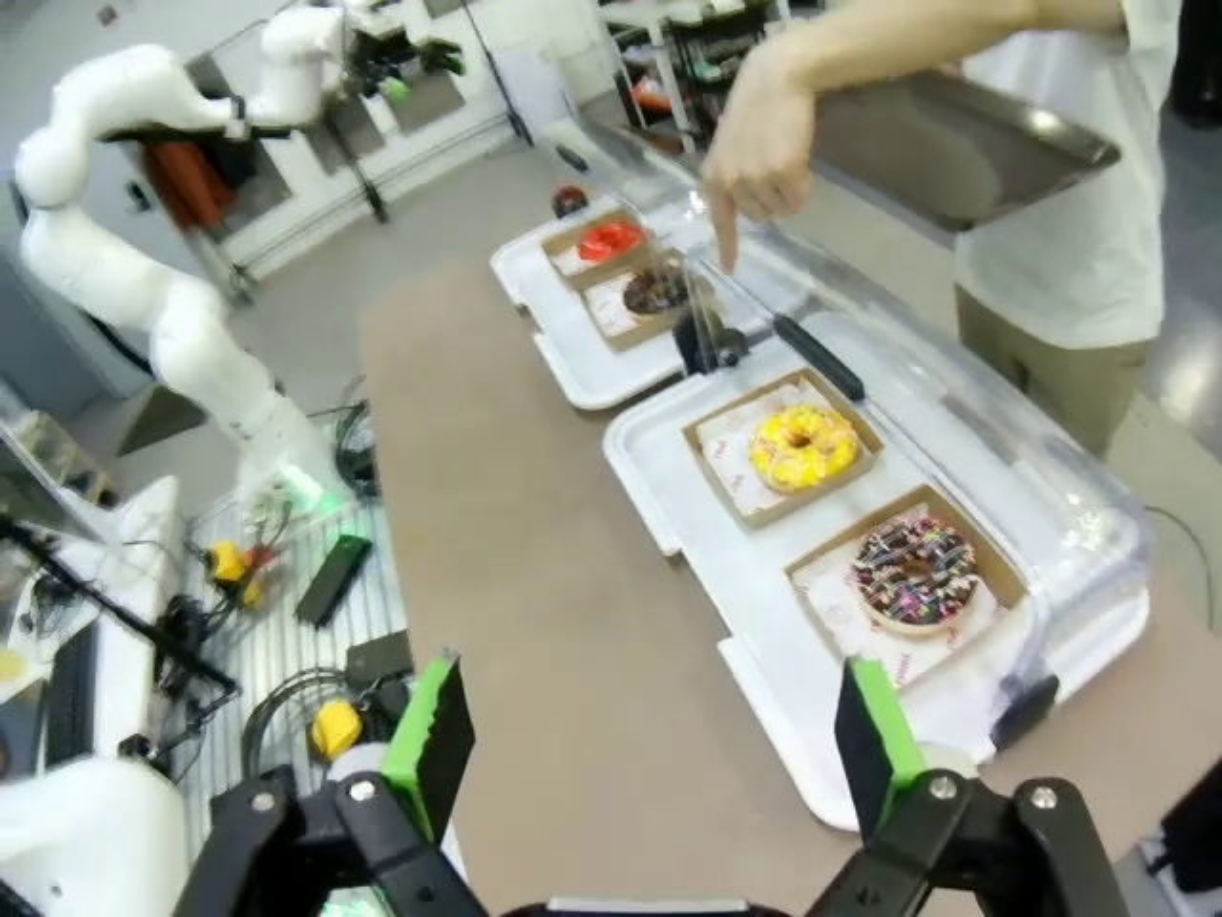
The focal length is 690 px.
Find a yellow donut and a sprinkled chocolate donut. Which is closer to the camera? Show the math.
Yellow donut: at (804, 444), depth: about 59.9 cm
Sprinkled chocolate donut: at (913, 568), depth: about 47.8 cm
Compare the depths: 47.8 < 59.9
Closer: sprinkled chocolate donut
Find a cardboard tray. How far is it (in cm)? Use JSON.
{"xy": [816, 495], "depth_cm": 57.6}
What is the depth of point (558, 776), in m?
0.51
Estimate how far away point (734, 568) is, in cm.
56.9
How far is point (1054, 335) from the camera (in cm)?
58.7
